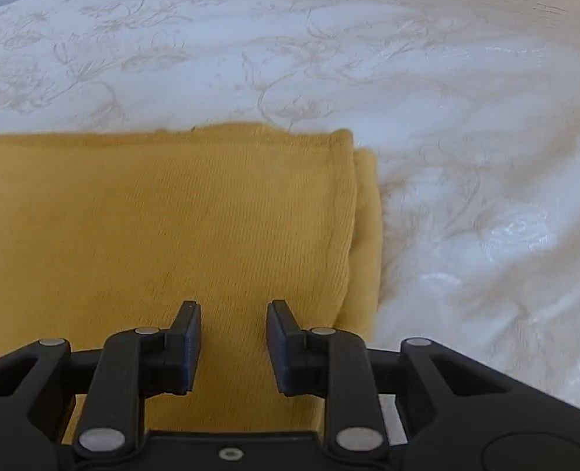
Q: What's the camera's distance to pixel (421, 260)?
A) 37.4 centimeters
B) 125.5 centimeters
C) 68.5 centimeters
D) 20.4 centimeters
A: D
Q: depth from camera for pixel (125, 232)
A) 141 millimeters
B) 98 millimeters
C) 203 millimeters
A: C
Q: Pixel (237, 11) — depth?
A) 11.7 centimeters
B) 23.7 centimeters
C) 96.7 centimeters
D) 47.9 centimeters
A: D
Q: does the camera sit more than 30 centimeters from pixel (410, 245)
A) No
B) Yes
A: A
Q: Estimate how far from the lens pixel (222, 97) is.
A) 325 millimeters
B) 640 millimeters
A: A
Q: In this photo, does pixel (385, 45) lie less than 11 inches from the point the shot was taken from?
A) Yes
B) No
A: B
